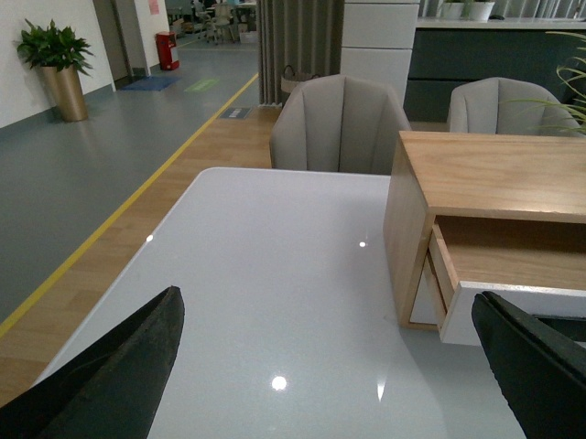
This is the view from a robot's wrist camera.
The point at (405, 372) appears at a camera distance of 18.8 inches.
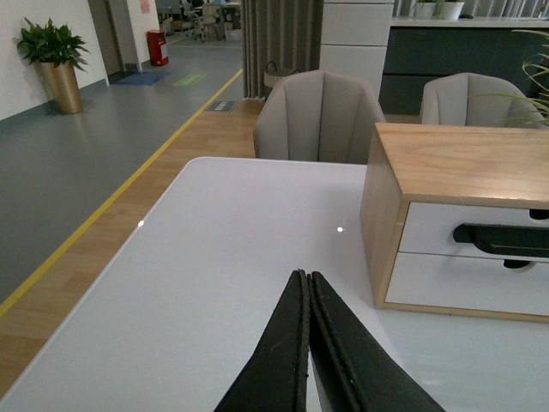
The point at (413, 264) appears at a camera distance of 18.4 inches.
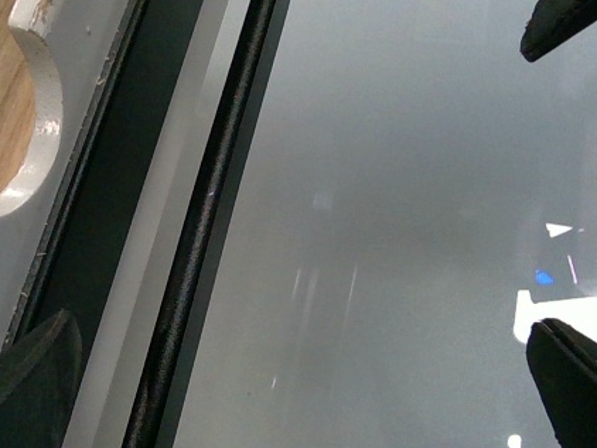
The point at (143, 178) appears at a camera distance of 5.6 inches.
